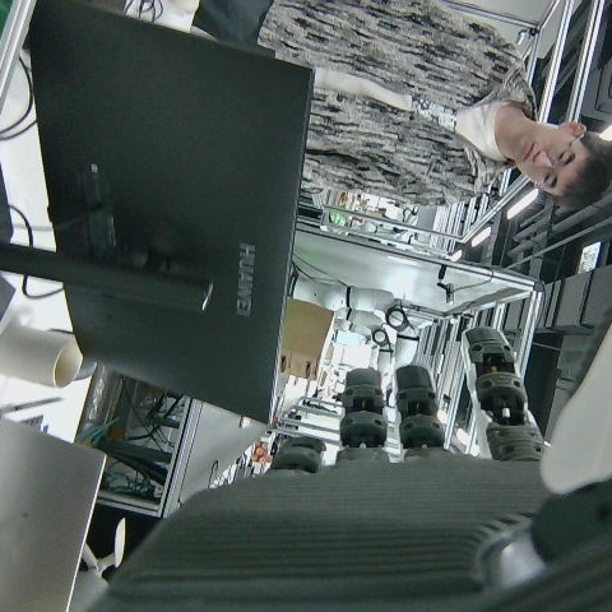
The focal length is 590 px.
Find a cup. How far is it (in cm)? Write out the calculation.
Position in the image: (36, 356)
Edge pixels: (32, 381), (42, 331)
Size in pixels = sqrt((42 - 32)^2 + (381 - 331)^2) = 51 px
Physical size ≈ 7.6 cm
Distance = focal length * physical size / size in pixels = 590 * 7.6 / 51 = 87.9 cm
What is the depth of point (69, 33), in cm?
60.9
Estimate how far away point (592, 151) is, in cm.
139.8
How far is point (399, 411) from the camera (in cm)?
23.9
